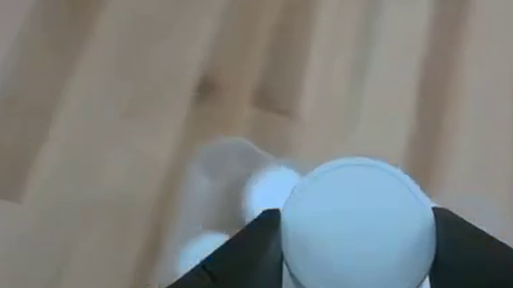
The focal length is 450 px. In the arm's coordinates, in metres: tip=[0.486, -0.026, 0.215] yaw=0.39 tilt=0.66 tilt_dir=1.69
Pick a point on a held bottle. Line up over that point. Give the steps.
Held bottle: at (358, 240)
Going straight down, the gripper lands at: (354, 226)
Gap right in the image ≈ -0.003 m
Gap up in the image ≈ -0.005 m
Image right, in the arm's axes = (cos(yaw), sin(yaw)) = (cos(0.39), sin(0.39)) = (0.925, 0.380)
Image up, in the arm's axes = (-sin(yaw), cos(yaw)) = (-0.380, 0.925)
Move = gap right × image right + gap up × image up = -0.003 × (0.925, 0.380) + (-0.005) × (-0.380, 0.925) = (-0.001, -0.006) m
Goal = tip + move = (0.486, -0.026) + (-0.001, -0.006) = (0.485, -0.032) m
Length of the move = √((-0.001)² + (-0.006)²) = 0.006 m
Lined up before the move (within 0.02 m)? 0.006 < 0.02, so yes
